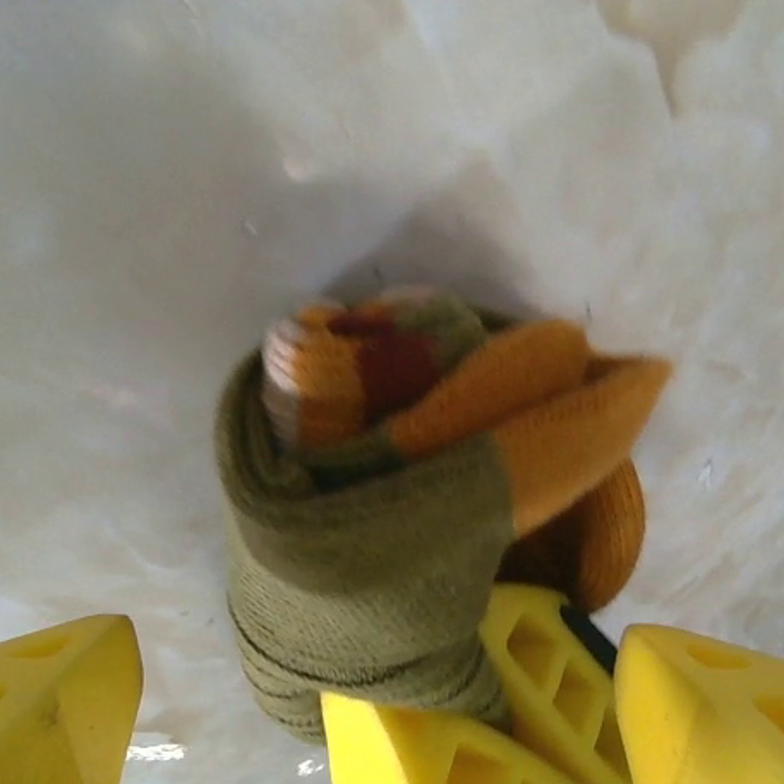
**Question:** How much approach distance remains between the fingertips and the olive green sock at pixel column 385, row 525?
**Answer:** 0.3 in

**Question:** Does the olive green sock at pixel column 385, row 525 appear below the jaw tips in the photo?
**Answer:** no

